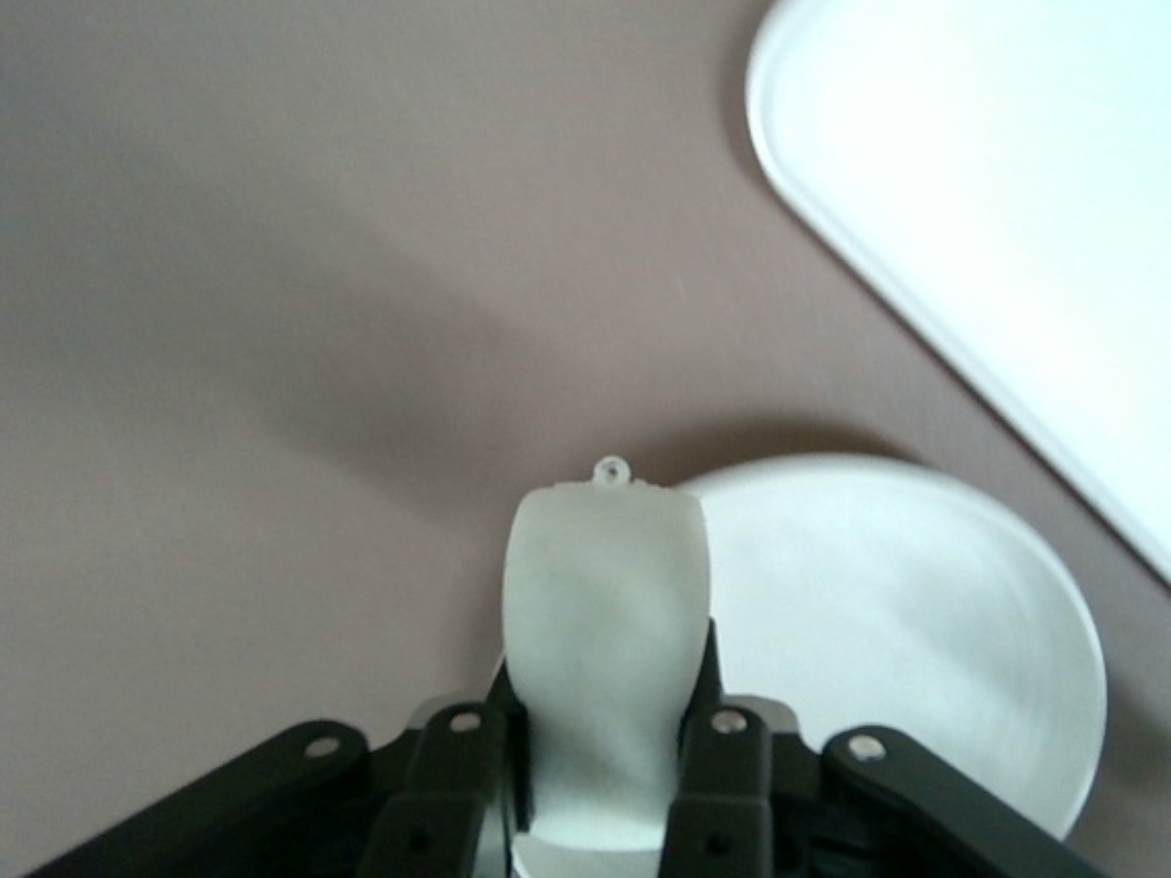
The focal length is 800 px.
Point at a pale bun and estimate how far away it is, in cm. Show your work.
Location: (607, 600)
Edge pixels: (504, 658), (701, 658)
Apparent span = 701 - 504 = 197 px
True span: about 3.2 cm
Depth = focal length * true span / apparent span = 800 * 3.2 / 197 = 13.0 cm
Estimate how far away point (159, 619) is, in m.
0.24
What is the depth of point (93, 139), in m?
0.20
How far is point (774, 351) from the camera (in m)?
0.23
